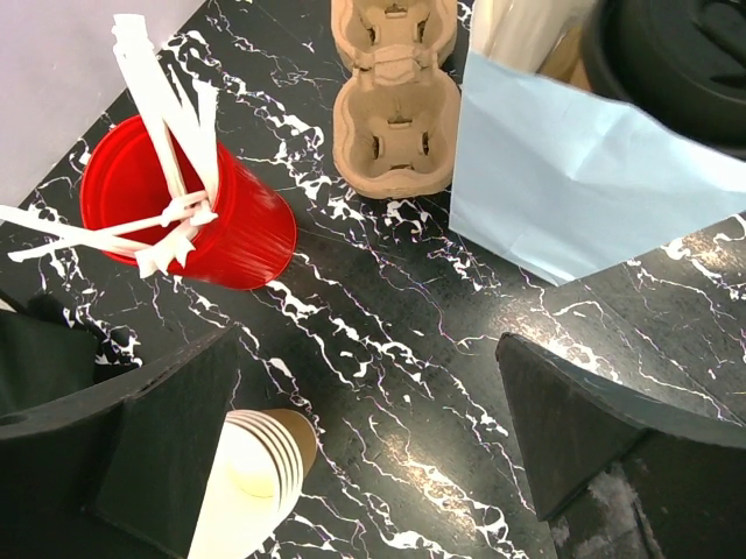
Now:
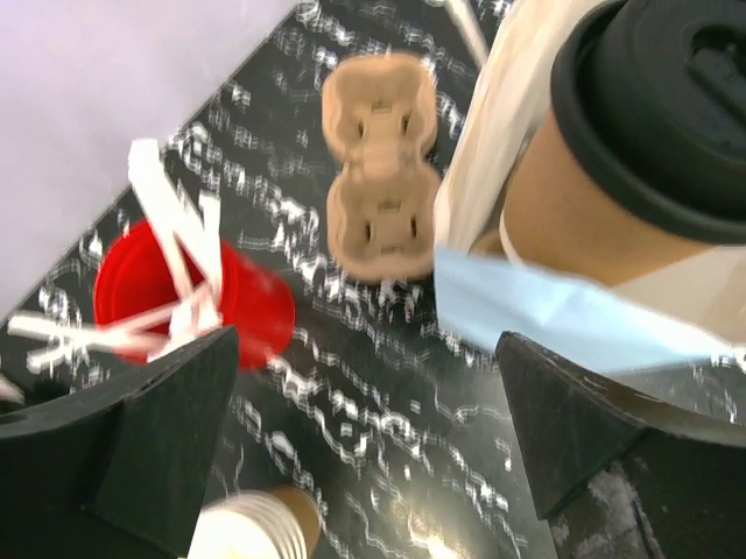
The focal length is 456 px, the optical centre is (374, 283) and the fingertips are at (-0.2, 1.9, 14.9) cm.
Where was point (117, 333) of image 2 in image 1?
[106, 234]
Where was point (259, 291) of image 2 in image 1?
[258, 205]
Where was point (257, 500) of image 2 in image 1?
[254, 415]
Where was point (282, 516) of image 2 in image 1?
[280, 433]
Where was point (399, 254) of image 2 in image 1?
[409, 171]
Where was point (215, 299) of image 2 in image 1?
[210, 204]
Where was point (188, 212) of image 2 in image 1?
[182, 104]
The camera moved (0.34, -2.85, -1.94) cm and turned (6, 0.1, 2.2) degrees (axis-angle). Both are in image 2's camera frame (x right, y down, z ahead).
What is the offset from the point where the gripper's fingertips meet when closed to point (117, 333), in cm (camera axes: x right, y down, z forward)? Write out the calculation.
Same point in image 1: (106, 234)
Lens distortion: small
Without the rotation = (106, 234) rotated by (-6, -0.1, -2.2) degrees = (105, 292)
Shift in y = 292 − 333 = -41 px
Pixels from centre = 292 − 283 = 9 px
Depth = (focal length × move down − pixels from centre × move ahead) / shift = (456 × (-2.85) − 9 × (-1.94)) / (-41) = (-1299.6 − (-17.46)) / (-41) = -1282.14 / (-41) = 31.3 cm
Right of the camera ≈ -17.9 cm
Down from the camera ≈ 3.5 cm
Offset = (right, down, depth) − fingertips = (-17.9, 3.5, 31.3) − (-0.2, 1.9, 14.9) = (-17.7, 1.6, 16.4) cm
Between the fingers? no
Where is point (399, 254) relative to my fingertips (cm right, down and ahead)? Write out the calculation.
Same point in image 1: (409, 171)
Lens distortion: small
Without the rotation = (409, 171) rotated by (-6, -0.1, -2.2) degrees = (404, 219)
Shift in y = 219 − 254 = -35 px
Pixels from centre = 219 − 283 = -64 px
Depth = (focal length × move down − pixels from centre × move ahead) / shift = (456 × (-2.85) − (-64) × (-1.94)) / (-35) = (-1299.6 − 124.16) / (-35) = -1423.76 / (-35) = 40.7 cm
Right of the camera = (x − centre x) × depth / focal length = (399 − 374) × 40.7 / 456 = 2.2 cm
Down from the camera = (y − centre y) × depth / focal length = (254 − 283) × 40.7 / 456 = -2.6 cm
Offset = (right, down, depth) − fingertips = (2.2, -2.6, 40.7) − (-0.2, 1.9, 14.9) = (2.4, -4.5, 25.8) cm
Between the fingers? no
